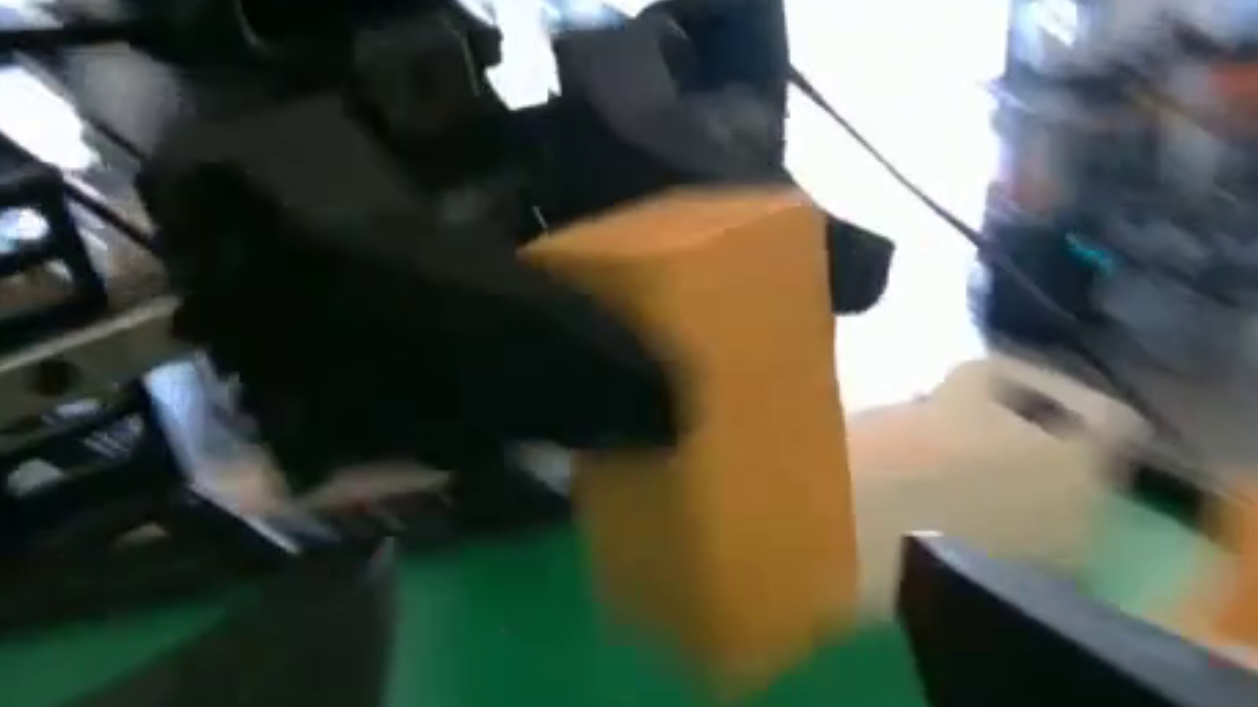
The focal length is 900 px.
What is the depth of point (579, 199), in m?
0.156
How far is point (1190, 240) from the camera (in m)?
3.079
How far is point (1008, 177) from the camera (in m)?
3.427
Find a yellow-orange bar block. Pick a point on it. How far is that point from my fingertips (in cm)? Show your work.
Where the fingertips would meet: pixel (674, 581), depth ≈ 10.9 cm
Yellow-orange bar block: pixel (717, 518), depth ≈ 10.8 cm
Ahead = object depth − fingertip depth = 10.8 − 10.9 = -0.1 cm
Right of the fingertips ≈ 0.5 cm
Down from the fingertips ≈ -0.8 cm
Total distance = √(ahead² + right² + down²) = √((-0.1)² + 0.5² + (-0.8)²) = 0.9 cm
